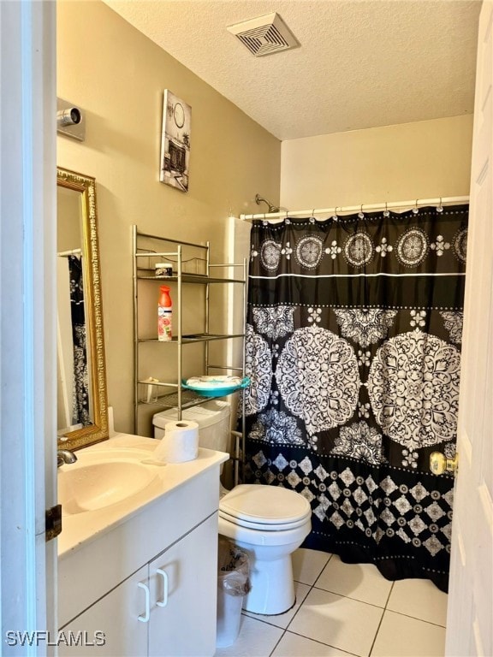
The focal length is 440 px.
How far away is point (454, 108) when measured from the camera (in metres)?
2.36

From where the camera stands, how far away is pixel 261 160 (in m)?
2.72

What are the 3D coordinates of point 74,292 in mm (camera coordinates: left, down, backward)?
(619, -127, -1569)

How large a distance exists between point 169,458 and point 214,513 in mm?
256

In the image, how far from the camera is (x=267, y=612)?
1.88 metres

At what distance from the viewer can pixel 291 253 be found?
2389mm

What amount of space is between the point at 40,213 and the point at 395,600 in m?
2.19

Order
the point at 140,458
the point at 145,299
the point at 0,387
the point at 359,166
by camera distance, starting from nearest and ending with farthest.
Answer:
1. the point at 0,387
2. the point at 140,458
3. the point at 145,299
4. the point at 359,166

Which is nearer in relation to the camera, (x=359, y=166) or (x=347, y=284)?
(x=347, y=284)

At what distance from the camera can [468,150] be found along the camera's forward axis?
2.43m

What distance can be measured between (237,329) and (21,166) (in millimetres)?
1936

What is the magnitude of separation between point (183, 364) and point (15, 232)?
1606 mm

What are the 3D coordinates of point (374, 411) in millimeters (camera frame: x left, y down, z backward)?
(-651, 420, -2225)

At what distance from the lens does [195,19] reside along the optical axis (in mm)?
1684

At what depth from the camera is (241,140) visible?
2508mm

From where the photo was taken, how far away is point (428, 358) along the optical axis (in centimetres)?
211

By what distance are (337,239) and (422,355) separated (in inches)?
28.5

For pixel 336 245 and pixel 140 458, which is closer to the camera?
pixel 140 458

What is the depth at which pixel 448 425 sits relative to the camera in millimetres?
2074

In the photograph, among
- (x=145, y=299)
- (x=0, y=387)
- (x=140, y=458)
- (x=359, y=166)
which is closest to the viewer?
(x=0, y=387)

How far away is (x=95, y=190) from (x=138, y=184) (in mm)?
248

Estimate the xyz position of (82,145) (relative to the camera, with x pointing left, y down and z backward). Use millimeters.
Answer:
(585, -652, -1561)

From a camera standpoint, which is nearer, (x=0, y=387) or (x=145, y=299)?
(x=0, y=387)
